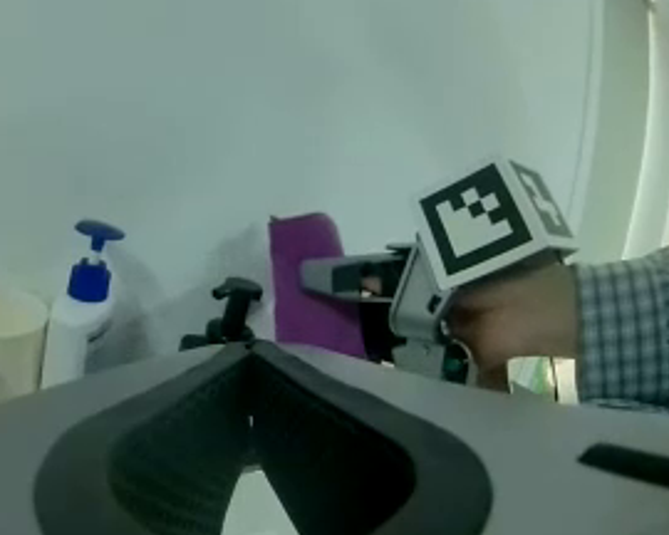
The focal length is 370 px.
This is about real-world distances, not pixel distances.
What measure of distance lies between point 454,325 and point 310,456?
0.17 meters

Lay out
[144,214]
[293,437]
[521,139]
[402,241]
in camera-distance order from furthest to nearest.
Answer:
[521,139]
[402,241]
[144,214]
[293,437]

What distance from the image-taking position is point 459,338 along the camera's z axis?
0.25 meters

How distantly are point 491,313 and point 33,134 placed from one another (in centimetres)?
34.4

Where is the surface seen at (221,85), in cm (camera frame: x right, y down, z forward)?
(-9.5, -15.8, 28.9)

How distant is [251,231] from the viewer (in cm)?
35.9

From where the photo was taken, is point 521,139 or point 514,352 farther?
point 521,139

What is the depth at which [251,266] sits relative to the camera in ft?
1.22

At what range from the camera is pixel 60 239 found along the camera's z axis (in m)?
0.26

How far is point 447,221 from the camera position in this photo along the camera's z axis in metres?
0.23

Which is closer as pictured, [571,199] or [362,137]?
[362,137]

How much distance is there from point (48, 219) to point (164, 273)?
0.377ft

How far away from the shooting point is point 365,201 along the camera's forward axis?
1.414ft

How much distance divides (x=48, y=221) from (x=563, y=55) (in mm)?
885

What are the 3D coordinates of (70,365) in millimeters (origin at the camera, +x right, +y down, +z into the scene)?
(-197, 89, 252)

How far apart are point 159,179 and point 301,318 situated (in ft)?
0.55

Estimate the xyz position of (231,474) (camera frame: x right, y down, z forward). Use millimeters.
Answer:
(-26, 61, 105)

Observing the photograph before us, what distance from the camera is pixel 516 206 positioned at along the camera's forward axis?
210 millimetres

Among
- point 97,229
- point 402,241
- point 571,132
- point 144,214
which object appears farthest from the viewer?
point 571,132

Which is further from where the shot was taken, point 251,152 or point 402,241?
point 402,241

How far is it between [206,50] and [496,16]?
465 mm

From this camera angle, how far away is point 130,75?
0.24 metres

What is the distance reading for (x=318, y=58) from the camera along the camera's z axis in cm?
33.5
